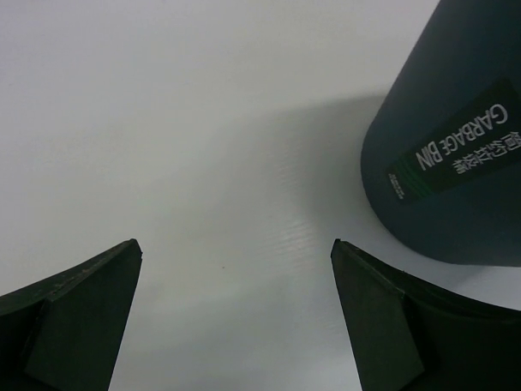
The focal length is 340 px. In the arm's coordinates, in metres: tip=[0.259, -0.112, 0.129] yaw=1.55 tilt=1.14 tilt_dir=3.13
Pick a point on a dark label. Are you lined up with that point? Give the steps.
Dark label: at (478, 141)
Where the gripper would land, going straight down: (243, 271)
Gap right in the image ≈ 0.094 m
Gap up in the image ≈ 0.034 m
Image right, in the arm's axes = (cos(yaw), sin(yaw)) = (cos(1.55), sin(1.55)) = (0.021, 1.000)
Image up, in the arm's axes = (-sin(yaw), cos(yaw)) = (-1.000, 0.021)
Move = gap right · image right + gap up · image up = 0.094 · (0.021, 1.000) + 0.034 · (-1.000, 0.021) = (-0.032, 0.095) m
New position = tip + move = (0.259, -0.112) + (-0.032, 0.095) = (0.227, -0.017) m
Distance to move = √((-0.032)² + 0.095²) = 0.100 m
Lined up (within 0.02 m)? 0.100 ≥ 0.02, so no
